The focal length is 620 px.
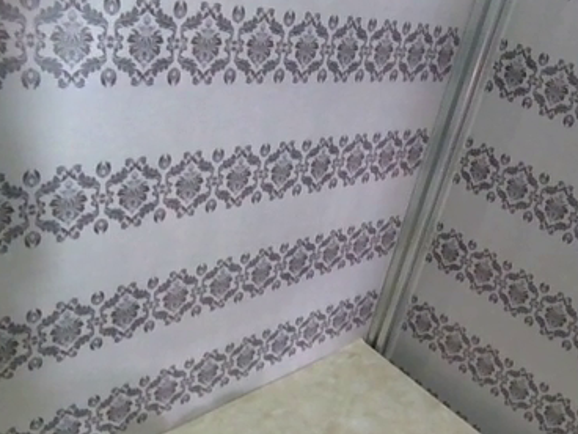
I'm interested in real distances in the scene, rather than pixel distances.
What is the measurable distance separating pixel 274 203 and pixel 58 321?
0.256 m

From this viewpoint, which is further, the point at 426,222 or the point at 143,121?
the point at 426,222

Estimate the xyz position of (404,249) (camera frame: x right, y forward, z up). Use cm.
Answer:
(17.6, 93.0, -4.9)

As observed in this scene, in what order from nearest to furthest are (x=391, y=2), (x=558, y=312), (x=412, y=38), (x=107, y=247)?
(x=107, y=247) → (x=391, y=2) → (x=412, y=38) → (x=558, y=312)

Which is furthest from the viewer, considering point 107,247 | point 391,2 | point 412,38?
point 412,38

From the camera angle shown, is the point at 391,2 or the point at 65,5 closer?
the point at 65,5

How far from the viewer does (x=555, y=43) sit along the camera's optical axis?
2.389 ft

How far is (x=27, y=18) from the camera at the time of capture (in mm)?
453

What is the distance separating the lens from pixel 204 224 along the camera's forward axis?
0.655 metres

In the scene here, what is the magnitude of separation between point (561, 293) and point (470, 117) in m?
0.264

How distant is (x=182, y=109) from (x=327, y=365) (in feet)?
1.668

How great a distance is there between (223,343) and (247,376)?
9.2 cm

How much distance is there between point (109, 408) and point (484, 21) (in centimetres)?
64.3

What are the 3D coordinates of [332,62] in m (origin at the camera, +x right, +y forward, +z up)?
(0.047, 0.667, 0.163)

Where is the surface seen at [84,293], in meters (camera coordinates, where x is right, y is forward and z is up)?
(-0.190, 0.593, -0.072)

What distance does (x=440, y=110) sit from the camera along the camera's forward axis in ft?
2.754

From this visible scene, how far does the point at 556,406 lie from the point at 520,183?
1.030 ft

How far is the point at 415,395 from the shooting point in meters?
0.905

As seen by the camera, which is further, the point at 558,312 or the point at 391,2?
the point at 558,312

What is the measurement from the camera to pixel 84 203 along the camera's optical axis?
0.550 metres

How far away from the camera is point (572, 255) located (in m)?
0.756

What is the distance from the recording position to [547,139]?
0.756 meters

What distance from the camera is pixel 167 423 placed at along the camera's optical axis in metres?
0.764
